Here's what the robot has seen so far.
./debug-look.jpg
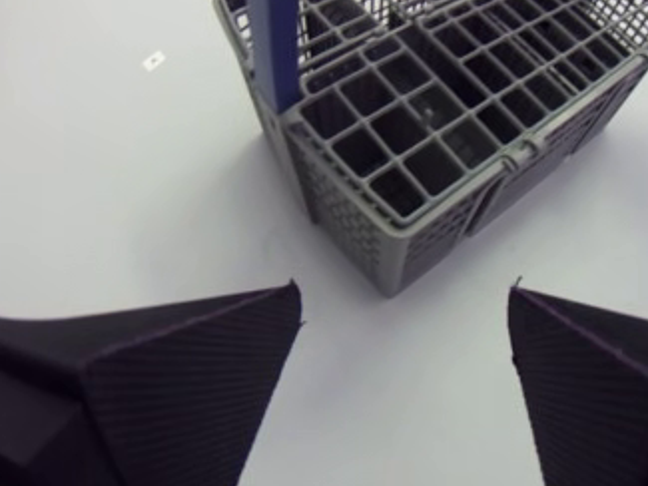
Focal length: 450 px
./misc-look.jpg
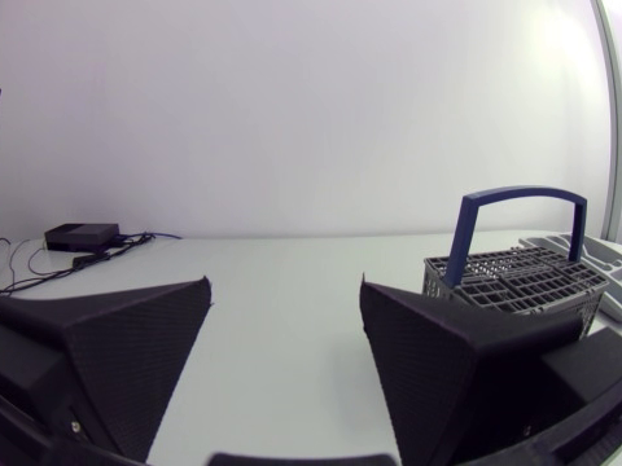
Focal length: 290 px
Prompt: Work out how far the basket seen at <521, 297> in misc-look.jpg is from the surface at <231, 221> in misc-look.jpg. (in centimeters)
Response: 71.7 centimeters

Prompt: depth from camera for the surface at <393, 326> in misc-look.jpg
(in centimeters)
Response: 7.6 centimeters

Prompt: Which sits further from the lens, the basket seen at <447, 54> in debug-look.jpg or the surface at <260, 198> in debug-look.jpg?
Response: the surface at <260, 198> in debug-look.jpg

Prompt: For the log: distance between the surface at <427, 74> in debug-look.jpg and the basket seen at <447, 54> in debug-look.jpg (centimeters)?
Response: 1.4 centimeters

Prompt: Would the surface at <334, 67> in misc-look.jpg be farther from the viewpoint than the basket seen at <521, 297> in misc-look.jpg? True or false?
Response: true

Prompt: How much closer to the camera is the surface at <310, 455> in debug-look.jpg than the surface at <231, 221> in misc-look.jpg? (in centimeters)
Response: 56.0 centimeters

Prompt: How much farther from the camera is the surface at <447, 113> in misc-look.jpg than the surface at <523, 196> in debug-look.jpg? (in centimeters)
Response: 47.3 centimeters

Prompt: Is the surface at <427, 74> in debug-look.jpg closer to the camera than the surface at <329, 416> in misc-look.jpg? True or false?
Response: true

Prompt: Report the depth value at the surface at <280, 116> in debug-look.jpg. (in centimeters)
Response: 16.7 centimeters

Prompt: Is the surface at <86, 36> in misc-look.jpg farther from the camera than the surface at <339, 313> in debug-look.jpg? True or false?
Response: true

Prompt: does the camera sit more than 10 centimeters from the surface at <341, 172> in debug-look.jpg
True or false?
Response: true

